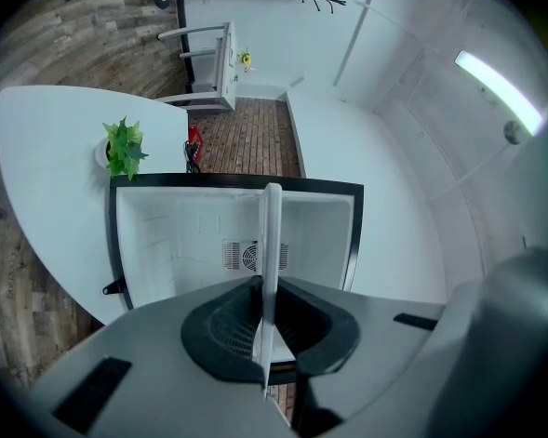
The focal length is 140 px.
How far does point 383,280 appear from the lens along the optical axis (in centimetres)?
83.6

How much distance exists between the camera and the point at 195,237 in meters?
0.39

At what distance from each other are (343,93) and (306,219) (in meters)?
2.48

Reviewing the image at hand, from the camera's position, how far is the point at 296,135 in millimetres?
1235

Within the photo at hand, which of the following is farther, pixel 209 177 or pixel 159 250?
pixel 159 250

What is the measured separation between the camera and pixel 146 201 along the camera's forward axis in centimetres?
23.6

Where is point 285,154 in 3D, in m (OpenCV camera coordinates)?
(0.110, -0.605, 1.244)

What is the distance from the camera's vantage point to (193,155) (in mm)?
498

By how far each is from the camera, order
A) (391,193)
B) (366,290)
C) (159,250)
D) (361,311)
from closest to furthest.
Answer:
1. (361,311)
2. (159,250)
3. (366,290)
4. (391,193)

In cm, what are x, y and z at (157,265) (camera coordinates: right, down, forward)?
(-28.6, 12.1, 27.8)

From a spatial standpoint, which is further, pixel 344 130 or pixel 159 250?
pixel 344 130

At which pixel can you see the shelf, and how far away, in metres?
(272, 243), 0.090 metres

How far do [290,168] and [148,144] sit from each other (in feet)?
3.52

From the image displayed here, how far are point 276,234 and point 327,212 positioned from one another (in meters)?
0.22

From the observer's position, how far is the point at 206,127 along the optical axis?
1237mm

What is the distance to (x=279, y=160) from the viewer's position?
3.946 feet

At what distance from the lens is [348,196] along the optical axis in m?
0.22

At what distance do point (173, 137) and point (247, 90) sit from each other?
1924mm
